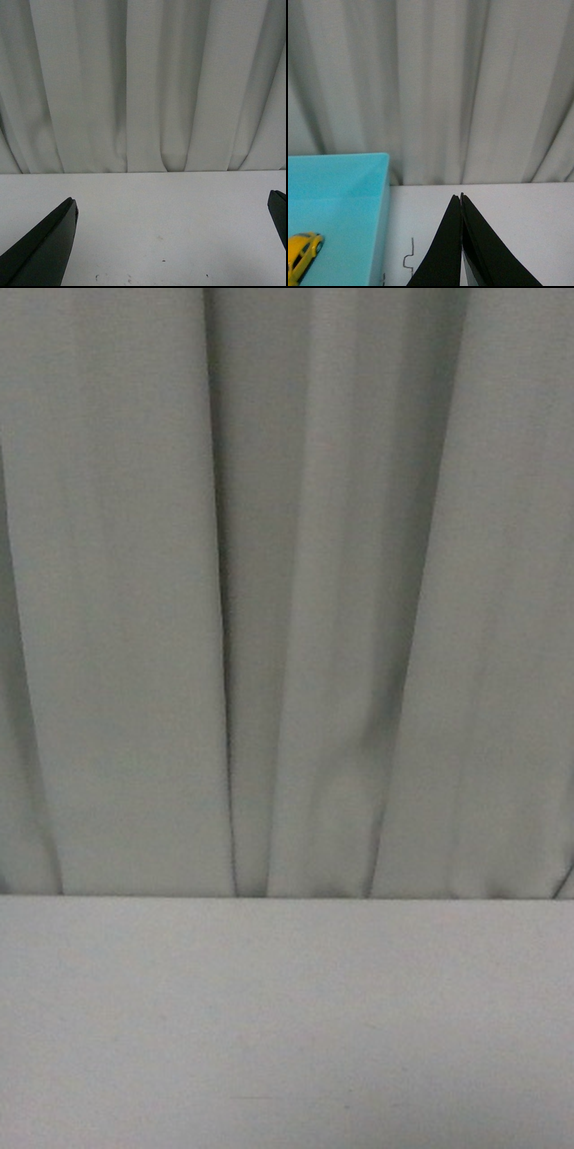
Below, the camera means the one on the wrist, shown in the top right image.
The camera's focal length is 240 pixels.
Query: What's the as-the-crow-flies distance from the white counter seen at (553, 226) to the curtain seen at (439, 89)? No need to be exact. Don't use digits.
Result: Thirty-two centimetres
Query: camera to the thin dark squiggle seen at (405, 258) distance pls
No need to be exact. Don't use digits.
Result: Thirty-seven centimetres
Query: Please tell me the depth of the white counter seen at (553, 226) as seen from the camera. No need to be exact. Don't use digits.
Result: Forty-three centimetres
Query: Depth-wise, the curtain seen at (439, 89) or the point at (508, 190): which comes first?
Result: The curtain seen at (439, 89)
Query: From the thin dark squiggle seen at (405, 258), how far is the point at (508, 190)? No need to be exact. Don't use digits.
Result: Twenty-six centimetres
